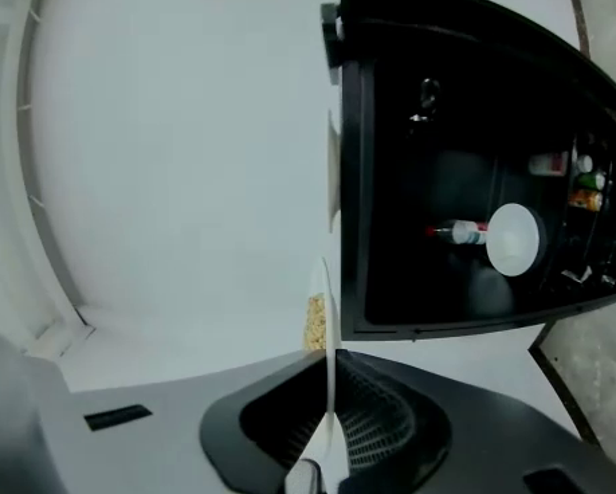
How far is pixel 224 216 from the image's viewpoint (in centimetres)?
59.2

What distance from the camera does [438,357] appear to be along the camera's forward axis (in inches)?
23.78

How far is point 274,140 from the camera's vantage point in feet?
1.60

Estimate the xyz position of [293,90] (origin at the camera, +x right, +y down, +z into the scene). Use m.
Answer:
(-0.046, -0.386, 0.433)

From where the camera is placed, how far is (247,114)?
47.0 centimetres

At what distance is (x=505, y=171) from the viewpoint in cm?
37.0

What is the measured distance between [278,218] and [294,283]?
22.0cm

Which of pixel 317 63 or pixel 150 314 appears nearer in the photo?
pixel 317 63

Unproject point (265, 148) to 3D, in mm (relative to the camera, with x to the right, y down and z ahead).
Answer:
(-116, -256, 500)

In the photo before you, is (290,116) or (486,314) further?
(290,116)

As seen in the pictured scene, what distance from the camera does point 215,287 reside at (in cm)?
70.6

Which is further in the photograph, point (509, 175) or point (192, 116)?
point (192, 116)

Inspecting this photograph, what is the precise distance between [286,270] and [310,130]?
40.7cm

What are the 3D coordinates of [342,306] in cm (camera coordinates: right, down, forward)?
(4.0, 7.0, 22.9)

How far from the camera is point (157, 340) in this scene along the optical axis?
0.89 m

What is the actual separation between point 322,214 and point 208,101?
446mm

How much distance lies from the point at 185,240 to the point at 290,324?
468mm

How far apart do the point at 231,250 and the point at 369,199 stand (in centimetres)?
54.5

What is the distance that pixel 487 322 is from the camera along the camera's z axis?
0.703 ft

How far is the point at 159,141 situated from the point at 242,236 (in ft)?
1.31

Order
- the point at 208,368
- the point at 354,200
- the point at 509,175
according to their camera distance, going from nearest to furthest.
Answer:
the point at 354,200 → the point at 509,175 → the point at 208,368

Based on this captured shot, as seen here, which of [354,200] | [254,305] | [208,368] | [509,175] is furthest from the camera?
[208,368]

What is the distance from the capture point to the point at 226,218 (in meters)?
0.59
